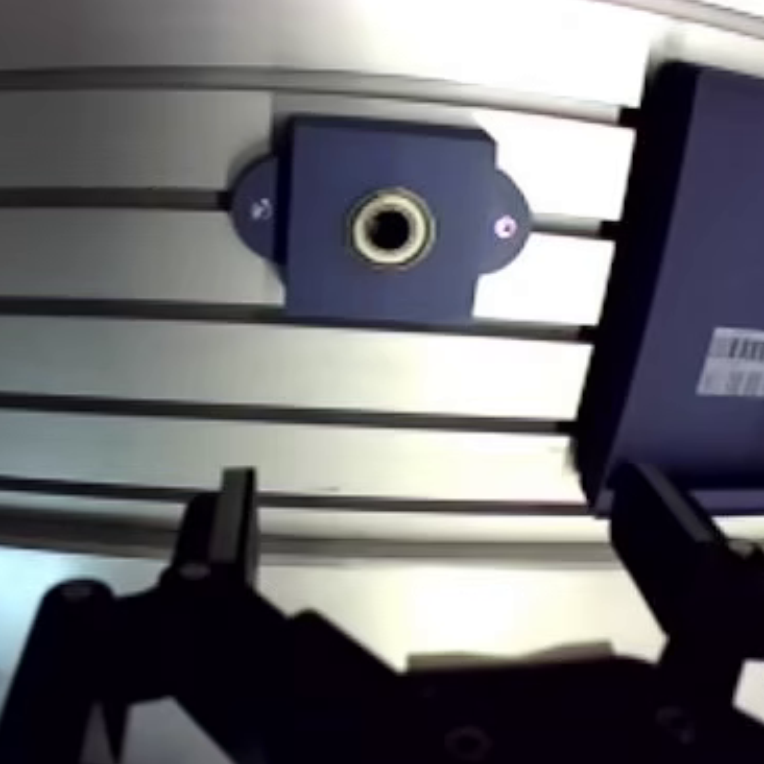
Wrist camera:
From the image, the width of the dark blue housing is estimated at 78 mm.
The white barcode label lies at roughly 342 mm from the camera.
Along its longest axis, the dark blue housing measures 120 mm.
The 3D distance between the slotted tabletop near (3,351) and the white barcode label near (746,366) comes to 350 mm.
